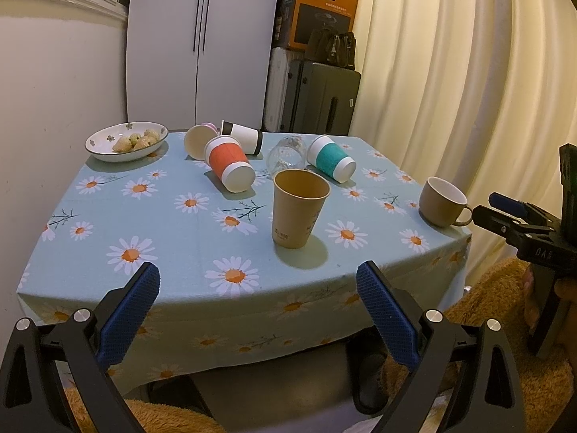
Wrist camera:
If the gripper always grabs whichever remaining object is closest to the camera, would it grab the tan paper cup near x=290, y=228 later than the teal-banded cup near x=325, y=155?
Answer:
no
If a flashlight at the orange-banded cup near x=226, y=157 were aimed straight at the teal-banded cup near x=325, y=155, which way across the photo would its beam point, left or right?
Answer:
right
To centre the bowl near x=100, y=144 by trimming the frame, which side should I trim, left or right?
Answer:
right
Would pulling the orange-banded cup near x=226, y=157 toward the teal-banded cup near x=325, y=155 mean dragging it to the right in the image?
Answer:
yes
